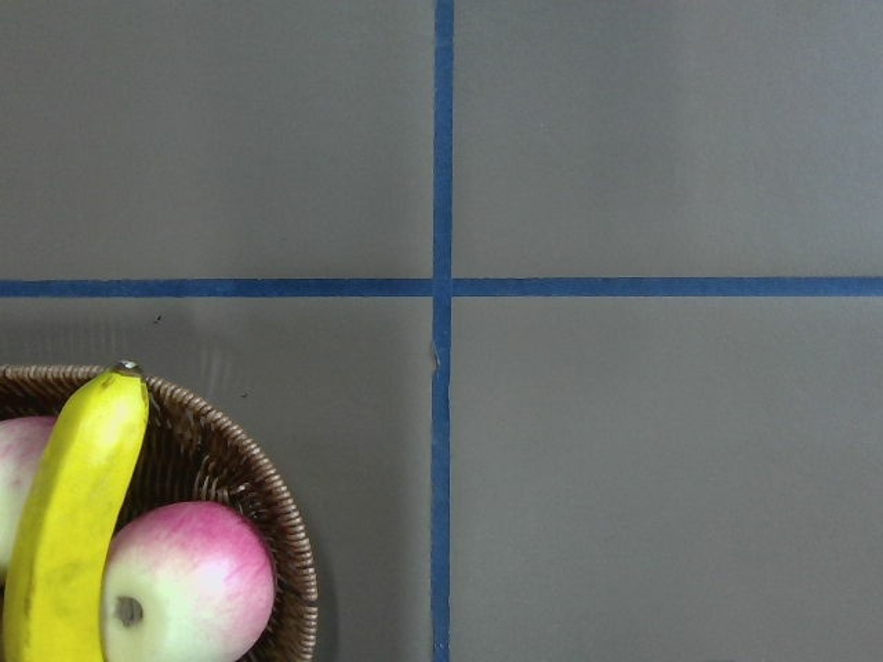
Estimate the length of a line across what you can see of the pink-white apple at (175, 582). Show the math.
Physical size ≈ 7.3 cm
Opposite edges: (104, 582), (275, 582)
Apparent size = 275 - 104 = 171 px
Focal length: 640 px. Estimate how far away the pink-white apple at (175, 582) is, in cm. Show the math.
Distance from the camera = focal length * physical size / apparent size = 640 * 7.3 / 171 = 27.3 cm
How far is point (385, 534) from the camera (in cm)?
34.9
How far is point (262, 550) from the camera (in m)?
0.308
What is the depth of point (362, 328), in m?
0.349
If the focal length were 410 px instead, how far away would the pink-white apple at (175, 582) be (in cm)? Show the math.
Distance from the camera = focal length * physical size / apparent size = 410 * 7.3 / 171 = 17.5 cm
